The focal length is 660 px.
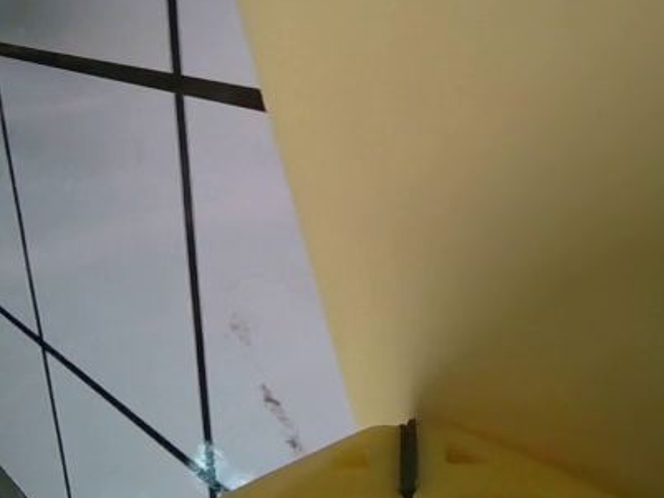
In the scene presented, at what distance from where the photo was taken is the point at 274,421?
144 millimetres

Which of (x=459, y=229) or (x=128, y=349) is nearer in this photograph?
(x=459, y=229)

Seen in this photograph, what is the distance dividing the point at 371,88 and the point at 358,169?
0.044ft

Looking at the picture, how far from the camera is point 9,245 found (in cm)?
23.6

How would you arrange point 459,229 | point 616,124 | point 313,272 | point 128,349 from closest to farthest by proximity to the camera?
point 616,124 < point 459,229 < point 313,272 < point 128,349

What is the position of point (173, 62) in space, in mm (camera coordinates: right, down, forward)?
(-32, -38, 134)

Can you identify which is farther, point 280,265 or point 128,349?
point 128,349

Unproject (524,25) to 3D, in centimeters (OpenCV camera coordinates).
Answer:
(2.3, -2.7, 7.7)

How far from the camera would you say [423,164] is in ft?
0.308

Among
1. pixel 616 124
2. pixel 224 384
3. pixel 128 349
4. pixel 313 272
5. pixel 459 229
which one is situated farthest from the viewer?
pixel 128 349

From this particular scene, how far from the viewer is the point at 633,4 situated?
6.7cm

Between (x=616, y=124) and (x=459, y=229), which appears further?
(x=459, y=229)

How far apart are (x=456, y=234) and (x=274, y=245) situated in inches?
1.75

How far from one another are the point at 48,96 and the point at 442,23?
0.433 feet

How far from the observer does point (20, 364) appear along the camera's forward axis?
26.4 centimetres

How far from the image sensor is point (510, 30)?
3.07 inches

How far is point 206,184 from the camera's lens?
138 mm

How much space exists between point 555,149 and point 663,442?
0.039m

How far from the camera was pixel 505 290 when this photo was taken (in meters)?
0.089

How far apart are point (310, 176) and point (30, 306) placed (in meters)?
0.164

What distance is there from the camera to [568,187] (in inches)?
3.07

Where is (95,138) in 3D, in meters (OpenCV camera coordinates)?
(-0.059, -0.028, 0.168)

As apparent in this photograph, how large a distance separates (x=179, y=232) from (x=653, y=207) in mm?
106
